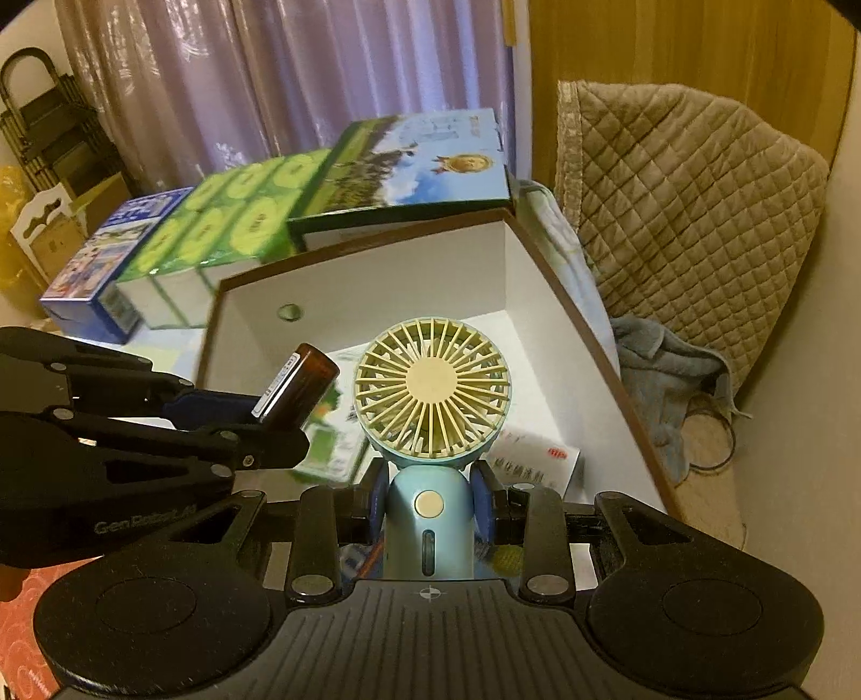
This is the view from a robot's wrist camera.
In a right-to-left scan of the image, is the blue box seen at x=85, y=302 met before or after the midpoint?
after
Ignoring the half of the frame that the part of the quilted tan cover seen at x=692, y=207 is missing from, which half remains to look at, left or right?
right
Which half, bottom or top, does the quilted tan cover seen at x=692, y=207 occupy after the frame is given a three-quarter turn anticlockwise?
bottom
